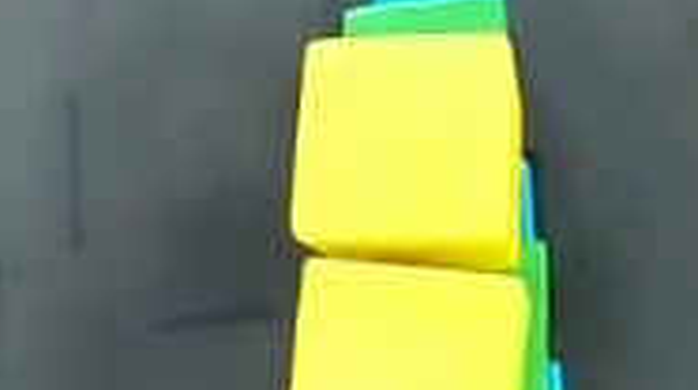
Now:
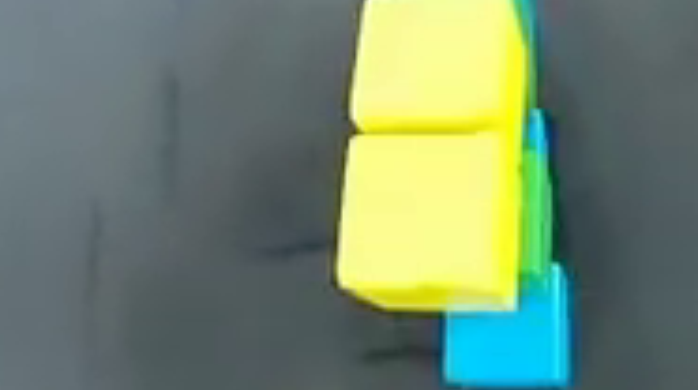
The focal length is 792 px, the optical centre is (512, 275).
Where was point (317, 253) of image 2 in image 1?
[252, 324]
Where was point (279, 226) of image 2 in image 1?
[205, 280]
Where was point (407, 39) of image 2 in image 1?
[369, 110]
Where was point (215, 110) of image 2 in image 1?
[127, 139]
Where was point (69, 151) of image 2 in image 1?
out of view
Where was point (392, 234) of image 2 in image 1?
out of view
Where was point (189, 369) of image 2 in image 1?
out of view
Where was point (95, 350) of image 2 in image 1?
out of view
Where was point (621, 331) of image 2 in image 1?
out of view
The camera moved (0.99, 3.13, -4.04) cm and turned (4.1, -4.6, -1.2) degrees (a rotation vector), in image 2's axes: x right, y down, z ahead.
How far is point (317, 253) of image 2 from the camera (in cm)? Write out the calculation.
Match in image 1: (252, 324)
Lens distortion: too large to triangulate
Estimated depth ≈ 24.3 cm
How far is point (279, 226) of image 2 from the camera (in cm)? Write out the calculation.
Match in image 1: (205, 280)
Lens distortion: too large to triangulate
Estimated depth ≈ 24.7 cm
